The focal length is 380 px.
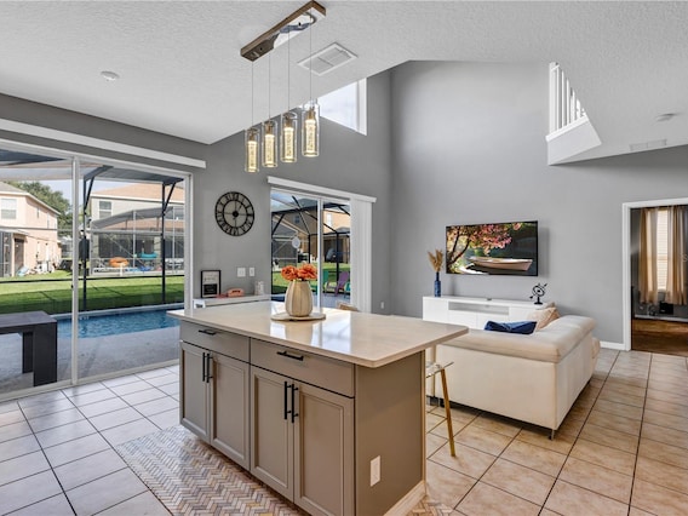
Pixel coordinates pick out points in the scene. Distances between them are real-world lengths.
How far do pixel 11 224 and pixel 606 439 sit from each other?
5.16 m

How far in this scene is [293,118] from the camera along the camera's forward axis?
2355 mm

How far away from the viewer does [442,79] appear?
683 centimetres

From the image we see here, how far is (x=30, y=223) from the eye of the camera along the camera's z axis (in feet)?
11.5

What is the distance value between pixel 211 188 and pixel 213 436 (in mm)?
3135

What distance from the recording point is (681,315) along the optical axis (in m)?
7.17

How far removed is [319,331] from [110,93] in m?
2.79

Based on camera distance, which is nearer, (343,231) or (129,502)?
(129,502)

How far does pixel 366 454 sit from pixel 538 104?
5942mm

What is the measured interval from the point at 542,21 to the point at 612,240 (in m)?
4.16

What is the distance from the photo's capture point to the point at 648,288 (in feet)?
24.0

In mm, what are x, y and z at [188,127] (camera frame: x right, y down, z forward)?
(-1664, -1391, 4001)

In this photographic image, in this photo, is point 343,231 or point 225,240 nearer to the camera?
point 225,240

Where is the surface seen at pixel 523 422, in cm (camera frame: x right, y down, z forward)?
(136, 124, 287)

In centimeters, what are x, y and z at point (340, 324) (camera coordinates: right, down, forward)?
(-2, 40, 228)

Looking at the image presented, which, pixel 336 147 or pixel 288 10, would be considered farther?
pixel 336 147

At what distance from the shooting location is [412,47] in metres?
2.44

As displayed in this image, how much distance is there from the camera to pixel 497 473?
2.26 meters

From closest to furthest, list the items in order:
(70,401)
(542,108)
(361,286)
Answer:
(70,401)
(542,108)
(361,286)

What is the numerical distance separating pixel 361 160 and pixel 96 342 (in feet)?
15.9

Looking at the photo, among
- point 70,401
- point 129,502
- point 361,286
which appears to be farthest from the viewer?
point 361,286

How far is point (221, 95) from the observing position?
319 cm

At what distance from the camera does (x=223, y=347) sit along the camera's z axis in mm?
2275
